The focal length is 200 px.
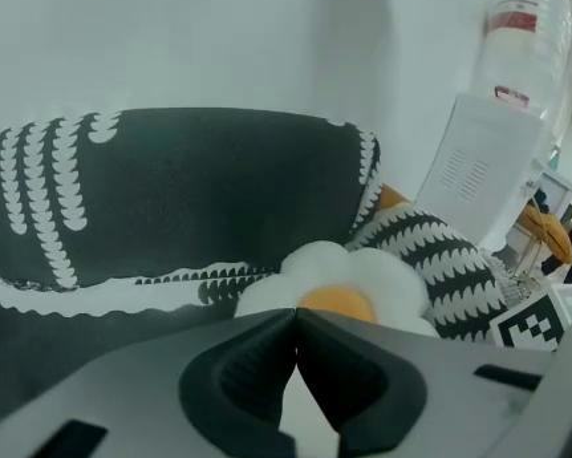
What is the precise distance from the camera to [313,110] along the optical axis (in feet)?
1.171

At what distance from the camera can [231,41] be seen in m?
0.240

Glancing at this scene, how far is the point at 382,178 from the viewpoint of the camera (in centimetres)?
54.1

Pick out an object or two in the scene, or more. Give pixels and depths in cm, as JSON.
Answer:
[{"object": "white appliance", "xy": [475, 171], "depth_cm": 43.9}, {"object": "pillow", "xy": [336, 278], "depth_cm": 33.1}]

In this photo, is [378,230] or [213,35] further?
[378,230]

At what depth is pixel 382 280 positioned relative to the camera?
301 mm

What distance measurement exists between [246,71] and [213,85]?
6.1cm

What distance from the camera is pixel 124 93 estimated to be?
232mm

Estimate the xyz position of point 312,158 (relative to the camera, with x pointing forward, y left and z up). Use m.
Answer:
(0.344, -0.047, 0.126)

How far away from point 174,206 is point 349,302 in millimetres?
302

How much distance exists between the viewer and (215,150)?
0.285 meters

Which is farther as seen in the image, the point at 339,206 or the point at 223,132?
the point at 339,206

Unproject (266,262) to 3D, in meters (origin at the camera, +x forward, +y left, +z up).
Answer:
(0.392, 0.039, -0.065)

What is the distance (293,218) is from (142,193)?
0.255m

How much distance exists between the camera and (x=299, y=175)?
345 millimetres

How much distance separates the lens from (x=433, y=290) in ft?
0.892

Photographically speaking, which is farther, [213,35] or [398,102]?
[398,102]

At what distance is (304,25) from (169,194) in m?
0.366
